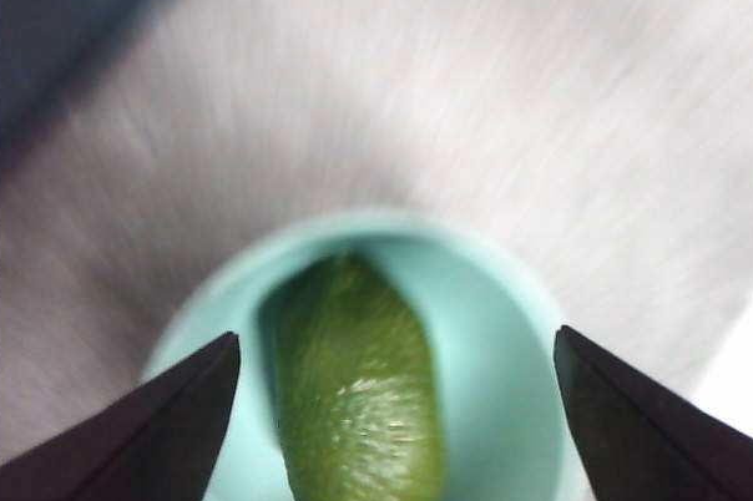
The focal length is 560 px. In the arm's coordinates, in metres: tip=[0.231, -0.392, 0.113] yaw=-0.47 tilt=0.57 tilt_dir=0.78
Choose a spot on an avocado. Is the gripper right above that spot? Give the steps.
Avocado: at (359, 409)
Spot straight below the gripper: (375, 336)
Error right in the image ≈ -0.004 m
Error up in the image ≈ -0.020 m
Image right, in the arm's axes = (cos(yaw), sin(yaw)) = (cos(-0.47), sin(-0.47)) = (0.892, -0.453)
Image up, in the arm's axes = (-sin(yaw), cos(yaw)) = (0.453, 0.892)
Move = error right × image right + error up × image up = -0.004 × (0.892, -0.453) + (-0.020) × (0.453, 0.892) = (-0.013, -0.016) m
Target = tip + move = (0.231, -0.392) + (-0.013, -0.016) = (0.218, -0.408) m
Length of the move = √((-0.013)² + (-0.016)²) = 0.021 m
Lined up (within 0.02 m)? 0.021 ≥ 0.02, so no
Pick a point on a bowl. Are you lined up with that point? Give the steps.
Bowl: at (490, 322)
Spot straight below the gripper: (375, 336)
Error right in the image ≈ 0.039 m
Error up in the image ≈ 0.003 m
Image right, in the arm's axes = (cos(yaw), sin(yaw)) = (cos(-0.47), sin(-0.47)) = (0.892, -0.453)
Image up, in the arm's axes = (-sin(yaw), cos(yaw)) = (0.453, 0.892)
Move = error right × image right + error up × image up = 0.039 × (0.892, -0.453) + 0.003 × (0.453, 0.892) = (0.036, -0.015) m
Target = tip + move = (0.231, -0.392) + (0.036, -0.015) = (0.267, -0.407) m
Length of the move = √(0.036² + (-0.015)²) = 0.039 m
Lined up (within 0.02 m)? 0.039 ≥ 0.02, so no
